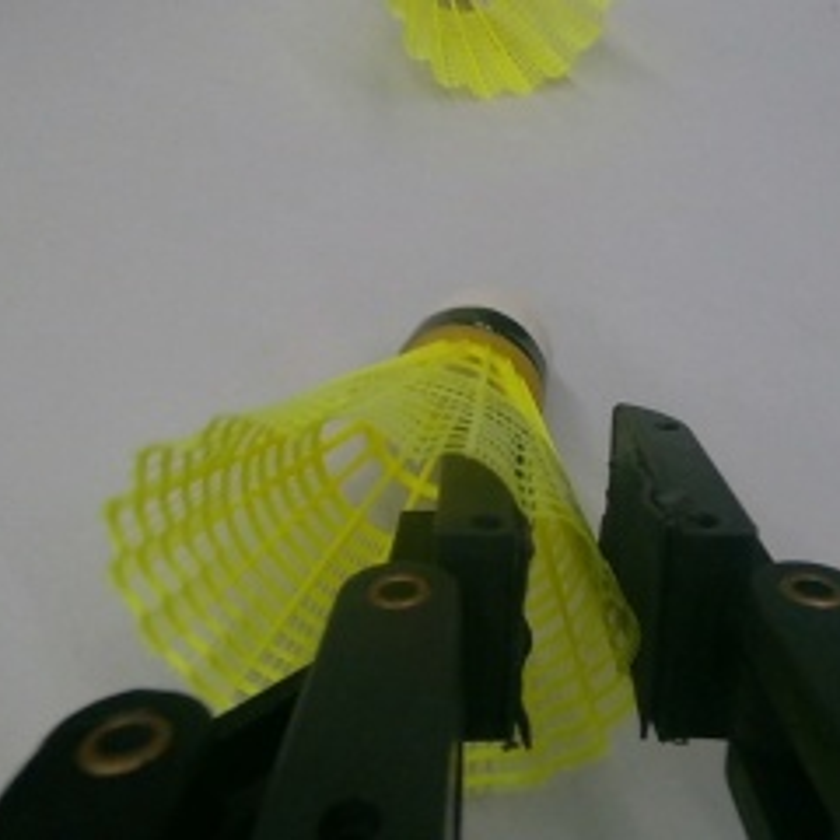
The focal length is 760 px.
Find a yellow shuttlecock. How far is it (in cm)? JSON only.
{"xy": [498, 43], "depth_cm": 22.2}
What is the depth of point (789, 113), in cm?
22.2
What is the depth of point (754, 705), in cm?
7.0
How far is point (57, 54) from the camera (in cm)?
20.2
